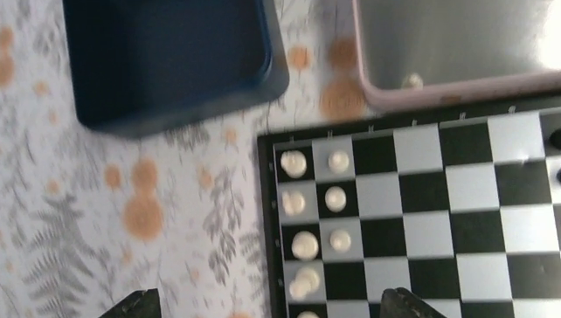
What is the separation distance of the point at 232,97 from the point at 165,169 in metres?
0.114

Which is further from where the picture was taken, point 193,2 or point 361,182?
point 193,2

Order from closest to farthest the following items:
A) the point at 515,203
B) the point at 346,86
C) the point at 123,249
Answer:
the point at 515,203
the point at 346,86
the point at 123,249

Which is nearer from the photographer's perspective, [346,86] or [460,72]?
[460,72]

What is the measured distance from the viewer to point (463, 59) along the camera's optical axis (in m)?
0.298

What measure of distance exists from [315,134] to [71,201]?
0.273 metres

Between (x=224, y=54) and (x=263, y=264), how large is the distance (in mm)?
197

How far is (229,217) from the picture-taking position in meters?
0.342

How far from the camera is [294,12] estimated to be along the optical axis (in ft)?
1.130

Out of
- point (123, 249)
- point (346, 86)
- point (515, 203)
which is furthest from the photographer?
point (123, 249)

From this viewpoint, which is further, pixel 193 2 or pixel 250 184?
pixel 193 2

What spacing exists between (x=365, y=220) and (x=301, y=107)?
0.367ft

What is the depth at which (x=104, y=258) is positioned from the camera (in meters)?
0.374

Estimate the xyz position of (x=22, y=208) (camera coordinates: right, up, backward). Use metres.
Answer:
(-0.293, -0.056, -0.410)

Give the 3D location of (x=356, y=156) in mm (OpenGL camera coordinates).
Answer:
(59, 2, -301)

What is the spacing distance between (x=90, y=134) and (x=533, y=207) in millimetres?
402

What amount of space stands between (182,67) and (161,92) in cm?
3.2

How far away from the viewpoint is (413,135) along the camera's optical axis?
0.292m

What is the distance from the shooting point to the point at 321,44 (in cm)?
33.5

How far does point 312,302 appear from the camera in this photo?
29.8cm

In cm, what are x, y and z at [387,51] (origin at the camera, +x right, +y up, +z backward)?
(8.7, 8.7, -31.4)

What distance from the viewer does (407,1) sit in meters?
0.315

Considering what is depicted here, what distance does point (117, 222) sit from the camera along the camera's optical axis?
0.374 meters
